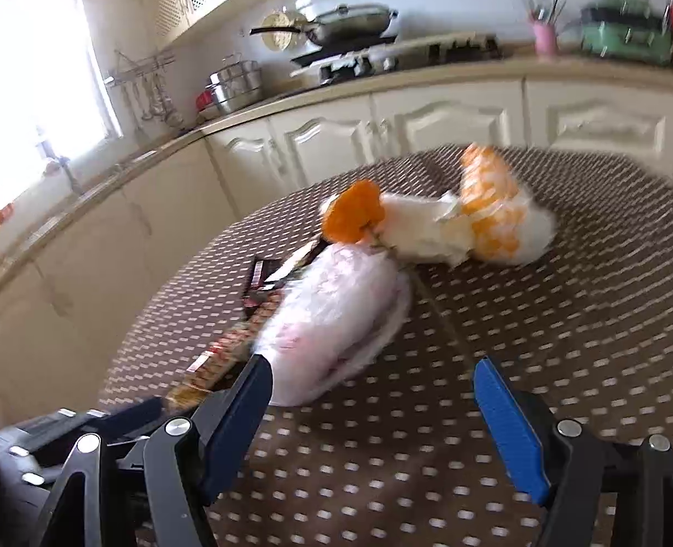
Which one is closer up, the spot at 165,295 or the spot at 614,150?
spot at 165,295
Depth of the spot at 348,122 from the viewer, in mm? Digits only.
927
Length of the straight line joining the spot at 522,277 and the spot at 614,150, in mm? Digits only.
700
Compute the depth of the spot at 522,277 in camera coordinates. (Unit: mm) Digits only.
192
Compare the spot at 500,543 with the spot at 437,447: which one is closer to the camera?
spot at 500,543
Under 310 mm from the camera, the spot at 338,424?
Yes.
